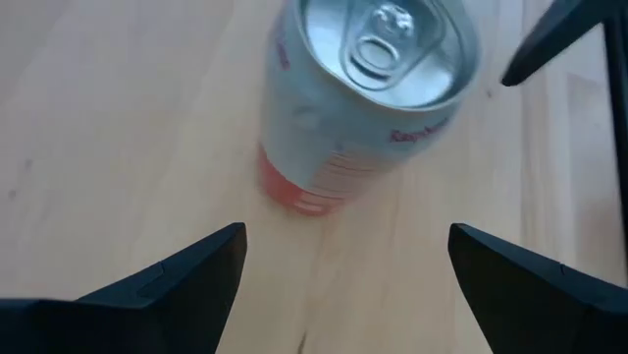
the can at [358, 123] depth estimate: 9.3 cm.
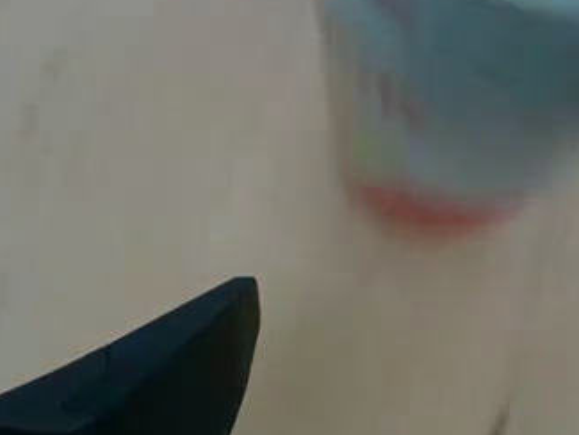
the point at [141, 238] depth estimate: 18.2 cm.
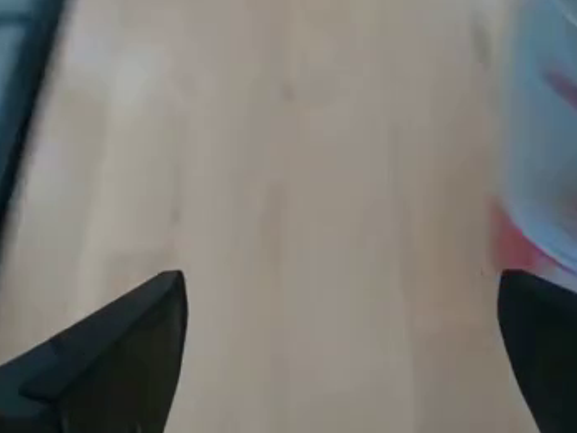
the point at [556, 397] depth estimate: 8.7 cm.
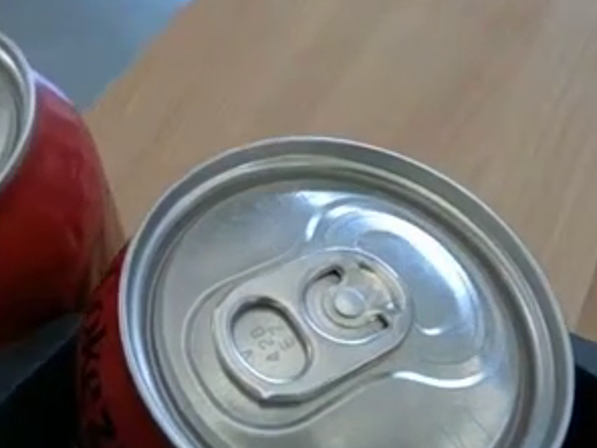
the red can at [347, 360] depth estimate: 8.0 cm.
